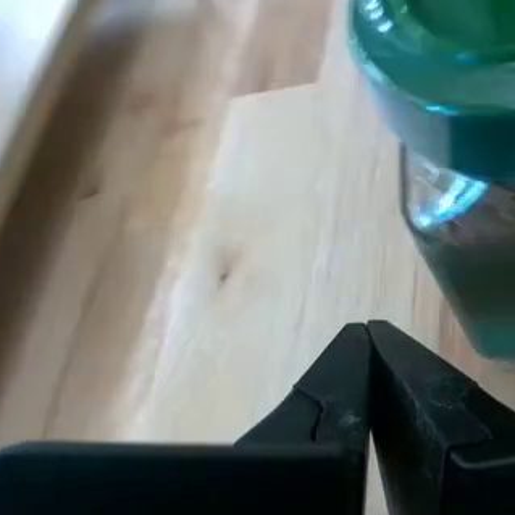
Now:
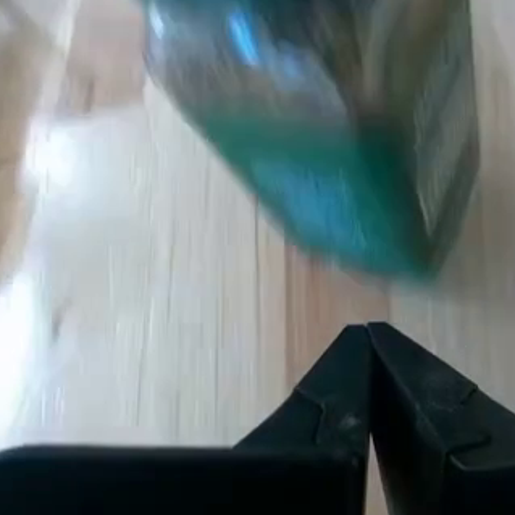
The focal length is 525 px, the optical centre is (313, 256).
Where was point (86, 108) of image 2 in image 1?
[262, 87]
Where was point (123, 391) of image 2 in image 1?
[280, 342]
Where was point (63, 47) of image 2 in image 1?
[245, 27]
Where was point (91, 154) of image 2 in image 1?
[265, 127]
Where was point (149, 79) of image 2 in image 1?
[324, 64]
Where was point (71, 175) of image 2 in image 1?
[246, 144]
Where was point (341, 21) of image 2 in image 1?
moved
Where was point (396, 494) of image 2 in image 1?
on the gripper
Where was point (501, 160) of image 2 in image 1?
out of view
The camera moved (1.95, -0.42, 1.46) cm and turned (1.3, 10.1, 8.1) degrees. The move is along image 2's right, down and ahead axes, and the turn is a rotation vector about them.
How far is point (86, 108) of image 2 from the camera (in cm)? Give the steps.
Match in image 1: (262, 87)
Lens distortion: small
With the camera's turn undone = (262, 87) rotated by (-1.3, -10.1, -8.1) degrees = (143, 110)
Disparity in x = 143 - 86 = 57 px
Pixels from centre = 143 - 313 = -170 px
Depth = (focal length · move right - pixels from centre · move ahead) / disparity = (525 · 1.95 - (-170) · 1.46) / 57 = (1023.75 - (-248.2)) / 57 = 1271.95 / 57 = 22.3 cm
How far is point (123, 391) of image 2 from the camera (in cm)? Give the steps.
Match in image 1: (280, 342)
Lens distortion: small
With the camera's turn undone = (280, 342) rotated by (-1.3, -10.1, -8.1) degrees = (199, 367)
Disparity in x = 199 - 123 = 76 px
Pixels from centre = 199 - 313 = -114 px
Depth = (focal length · move right - pixels from centre · move ahead) / disparity = (525 · 1.95 - (-114) · 1.46) / 76 = (1023.75 - (-166.44)) / 76 = 1190.19 / 76 = 15.7 cm
